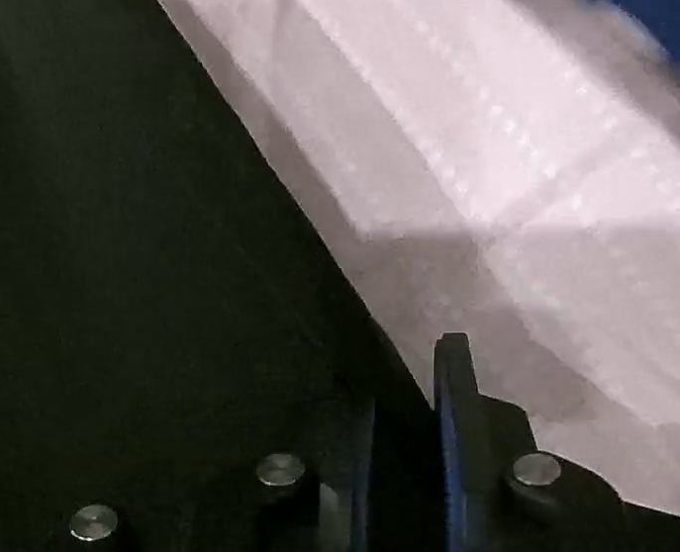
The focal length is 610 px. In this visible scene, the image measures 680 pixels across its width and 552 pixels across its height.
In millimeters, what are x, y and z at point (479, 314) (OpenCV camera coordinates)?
(32, 9, 140)

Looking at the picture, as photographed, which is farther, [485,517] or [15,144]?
[15,144]

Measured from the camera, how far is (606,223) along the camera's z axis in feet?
0.439

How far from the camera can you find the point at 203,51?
6.84 inches

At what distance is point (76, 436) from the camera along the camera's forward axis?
0.458 feet

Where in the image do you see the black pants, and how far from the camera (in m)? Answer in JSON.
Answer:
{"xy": [16, 157], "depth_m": 0.156}

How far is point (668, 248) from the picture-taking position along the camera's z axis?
0.129 m

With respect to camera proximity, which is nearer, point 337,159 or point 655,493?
point 655,493

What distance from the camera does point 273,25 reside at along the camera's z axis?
0.167 metres

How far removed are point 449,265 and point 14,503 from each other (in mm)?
129

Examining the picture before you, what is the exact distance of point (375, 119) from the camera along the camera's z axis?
15.4 cm

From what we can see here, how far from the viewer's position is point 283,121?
162mm

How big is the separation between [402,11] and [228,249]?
79 millimetres

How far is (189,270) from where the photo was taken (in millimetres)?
143

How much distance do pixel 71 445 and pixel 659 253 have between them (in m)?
0.149

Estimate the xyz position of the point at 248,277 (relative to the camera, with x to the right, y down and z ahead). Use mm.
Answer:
(-21, 1, 141)

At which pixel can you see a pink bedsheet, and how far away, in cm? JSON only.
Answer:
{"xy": [512, 157], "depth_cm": 14.2}

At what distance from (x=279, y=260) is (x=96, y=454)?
0.218 ft
